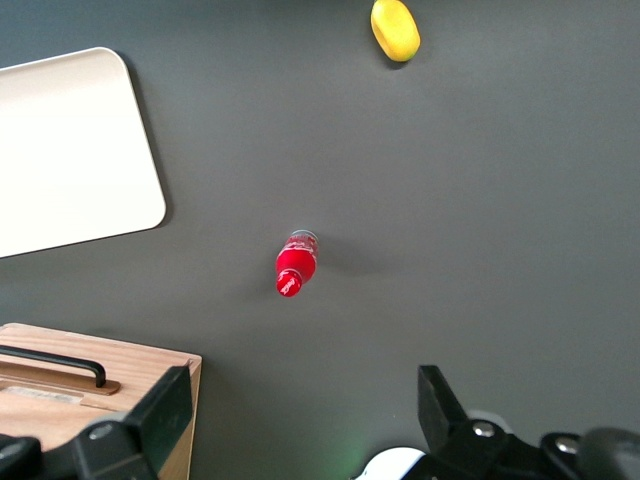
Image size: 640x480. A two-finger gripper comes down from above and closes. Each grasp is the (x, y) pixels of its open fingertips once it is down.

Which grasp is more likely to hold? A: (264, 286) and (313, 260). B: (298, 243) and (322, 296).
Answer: A

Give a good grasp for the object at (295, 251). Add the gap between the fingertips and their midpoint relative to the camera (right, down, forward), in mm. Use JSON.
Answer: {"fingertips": [[279, 251], [304, 301]], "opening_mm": 69, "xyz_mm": [-39, 44, 464]}

